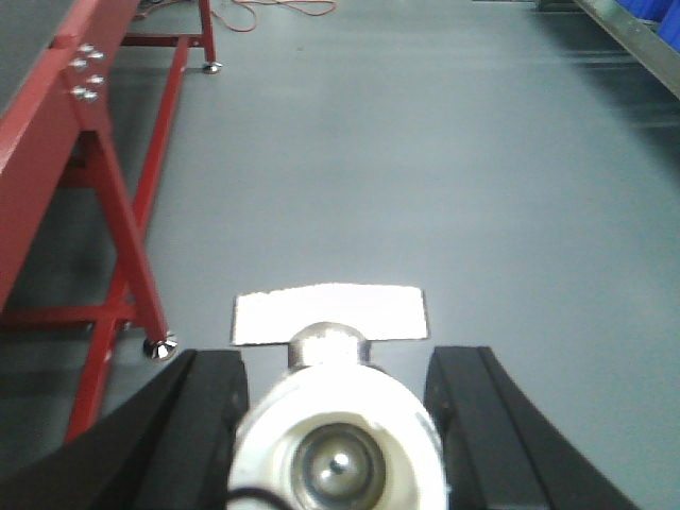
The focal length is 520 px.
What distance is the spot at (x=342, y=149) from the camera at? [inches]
76.1in
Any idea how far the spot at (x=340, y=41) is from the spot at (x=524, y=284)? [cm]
158.9cm
